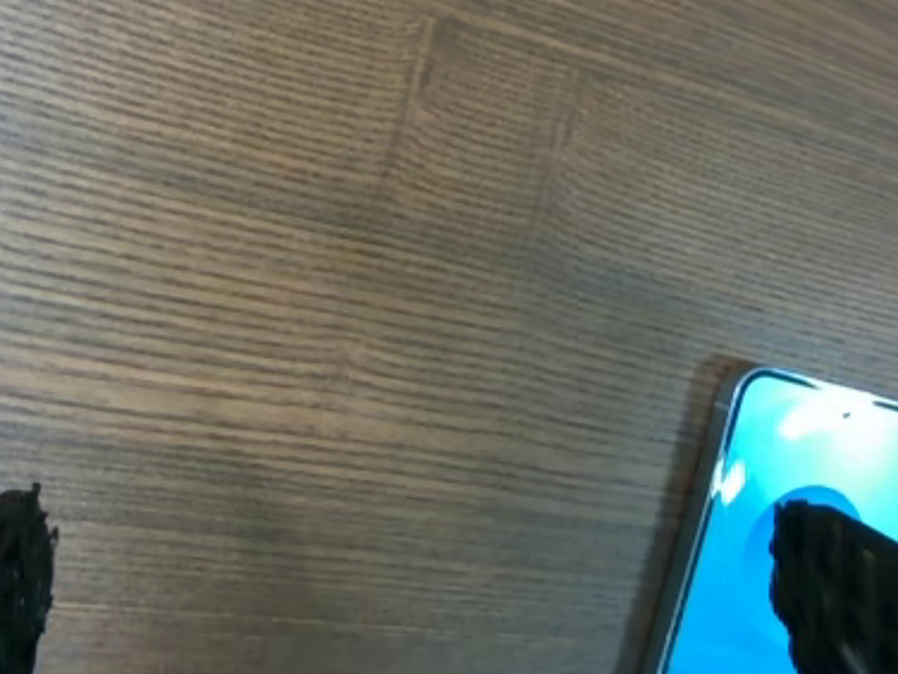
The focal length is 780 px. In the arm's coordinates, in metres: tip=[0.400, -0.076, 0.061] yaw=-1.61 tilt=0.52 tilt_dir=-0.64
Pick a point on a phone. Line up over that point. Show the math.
Phone: pixel (820, 443)
Going straight down, the gripper lands at: (316, 409)
Error right in the image ≈ 0.130 m
Error up in the image ≈ -0.015 m
Image right, in the arm's axes = (cos(yaw), sin(yaw)) = (cos(-1.61), sin(-1.61)) = (-0.039, -0.999)
Image up, in the arm's axes = (-sin(yaw), cos(yaw)) = (0.999, -0.039)
Move = error right · image right + error up · image up = 0.130 · (-0.039, -0.999) + (-0.015) · (0.999, -0.039) = (-0.020, -0.129) m
Goal = tip + move = (0.400, -0.076) + (-0.020, -0.129) = (0.380, -0.205) m
Length of the move = √((-0.020)² + (-0.129)²) = 0.131 m
Already lined up (within 0.02 m)? 0.131 ≥ 0.02, so no
